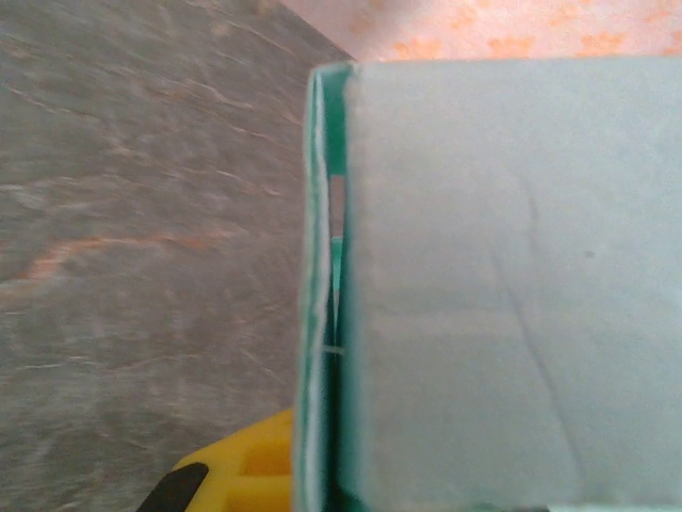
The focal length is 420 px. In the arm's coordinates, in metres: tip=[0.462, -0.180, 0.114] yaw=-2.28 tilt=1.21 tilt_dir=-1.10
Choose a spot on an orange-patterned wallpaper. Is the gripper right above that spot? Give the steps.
Orange-patterned wallpaper: pixel (373, 29)
Going straight down, the gripper lands at: (341, 412)
Gap right in the picture ≈ 0.094 m
Gap up in the picture ≈ 0.363 m
Picture right, in the arm's axes = (cos(yaw), sin(yaw)) = (cos(-2.28), sin(-2.28)) = (-0.651, -0.759)
Picture up, in the arm's axes = (-sin(yaw), cos(yaw)) = (0.759, -0.651)
Move = gap right * picture right + gap up * picture up = 0.094 * (-0.651, -0.759) + 0.363 * (0.759, -0.651) = (0.214, -0.308) m
Target = tip + move = (0.462, -0.180) + (0.214, -0.308) = (0.676, -0.488) m
Distance to move = sqrt(0.214^2 + (-0.308)^2) = 0.375 m
Lined up (within 0.02 m)? 0.375 >= 0.02, so no
